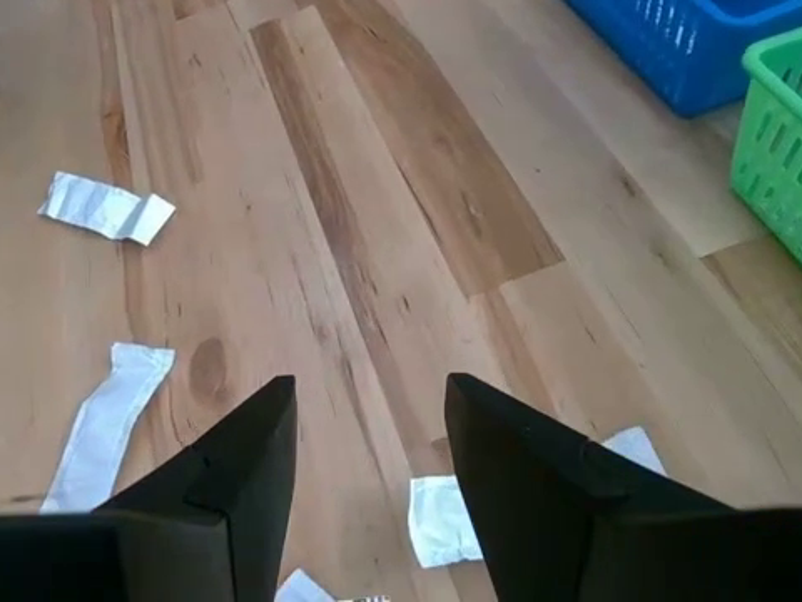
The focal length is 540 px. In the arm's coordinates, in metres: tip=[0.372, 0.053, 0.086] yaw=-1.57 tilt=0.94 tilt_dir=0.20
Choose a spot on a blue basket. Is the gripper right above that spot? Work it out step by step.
Blue basket: at (679, 39)
Where the gripper would land: (430, 493)
Offset right in the picture ≈ 0.117 m
Offset up in the picture ≈ 0.159 m
Picture right, in the arm's axes = (cos(yaw), sin(yaw)) = (cos(-1.57), sin(-1.57)) = (0.001, -1.000)
Picture up, in the arm's axes = (-sin(yaw), cos(yaw)) = (1.000, 0.001)
Move = offset right · picture right + offset up · picture up = 0.117 · (0.001, -1.000) + 0.159 · (1.000, 0.001) = (0.159, -0.117) m
New position = tip + move = (0.372, 0.053) + (0.159, -0.117) = (0.531, -0.064) m
Distance to move = √(0.159² + (-0.117)²) = 0.197 m
Lined up (within 0.02 m)? 0.197 ≥ 0.02, so no
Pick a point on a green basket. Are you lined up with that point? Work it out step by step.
Green basket: at (794, 136)
Where the gripper would land: (430, 493)
Offset right in the picture ≈ 0.129 m
Offset up in the picture ≈ 0.094 m
Picture right, in the arm's axes = (cos(yaw), sin(yaw)) = (cos(-1.57), sin(-1.57)) = (0.001, -1.000)
Picture up, in the arm's axes = (-sin(yaw), cos(yaw)) = (1.000, 0.001)
Move = offset right · picture right + offset up · picture up = 0.129 · (0.001, -1.000) + 0.094 · (1.000, 0.001) = (0.094, -0.129) m
New position = tip + move = (0.372, 0.053) + (0.094, -0.129) = (0.466, -0.076) m
Distance to move = √(0.094² + (-0.129)²) = 0.160 m
Lined up (within 0.02 m)? 0.160 ≥ 0.02, so no
